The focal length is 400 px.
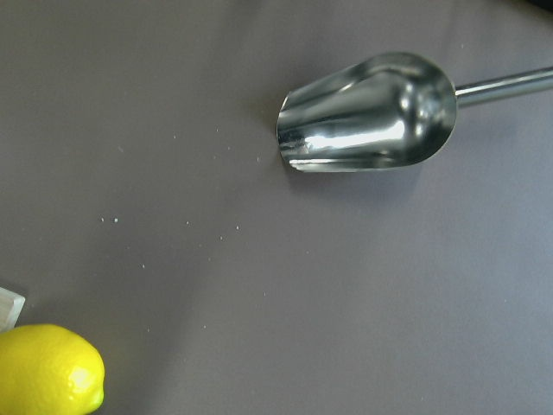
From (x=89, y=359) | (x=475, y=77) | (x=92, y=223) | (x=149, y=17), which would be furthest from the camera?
(x=475, y=77)

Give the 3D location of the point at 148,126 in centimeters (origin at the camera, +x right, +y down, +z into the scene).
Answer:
(-11.3, -6.9, 34.8)

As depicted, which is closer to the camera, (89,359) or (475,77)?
(89,359)

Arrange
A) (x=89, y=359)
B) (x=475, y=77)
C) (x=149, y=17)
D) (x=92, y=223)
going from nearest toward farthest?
(x=89, y=359), (x=92, y=223), (x=149, y=17), (x=475, y=77)

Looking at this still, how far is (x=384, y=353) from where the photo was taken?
34.7 centimetres

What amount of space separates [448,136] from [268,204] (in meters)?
0.160

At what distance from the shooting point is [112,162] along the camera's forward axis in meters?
0.342

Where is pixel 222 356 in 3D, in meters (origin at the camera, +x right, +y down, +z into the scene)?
(-0.046, 0.126, 0.335)

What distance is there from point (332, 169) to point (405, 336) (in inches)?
6.31

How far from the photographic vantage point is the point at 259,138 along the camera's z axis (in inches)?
14.01

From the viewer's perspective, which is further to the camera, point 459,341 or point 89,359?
point 459,341

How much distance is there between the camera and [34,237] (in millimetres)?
330

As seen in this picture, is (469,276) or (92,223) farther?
(469,276)

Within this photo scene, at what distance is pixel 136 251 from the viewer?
0.337m

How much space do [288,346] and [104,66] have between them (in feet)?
0.954

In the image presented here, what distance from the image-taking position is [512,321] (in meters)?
0.360

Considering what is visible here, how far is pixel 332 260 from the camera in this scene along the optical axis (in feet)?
1.151

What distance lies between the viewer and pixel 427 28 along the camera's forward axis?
381 millimetres

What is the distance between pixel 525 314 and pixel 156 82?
1.283ft

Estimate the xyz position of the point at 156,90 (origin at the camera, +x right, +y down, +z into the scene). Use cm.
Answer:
(-10.6, -10.2, 35.2)

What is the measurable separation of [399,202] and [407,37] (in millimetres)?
158

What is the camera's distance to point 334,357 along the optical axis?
0.343 meters

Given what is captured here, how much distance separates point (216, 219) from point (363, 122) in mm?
151
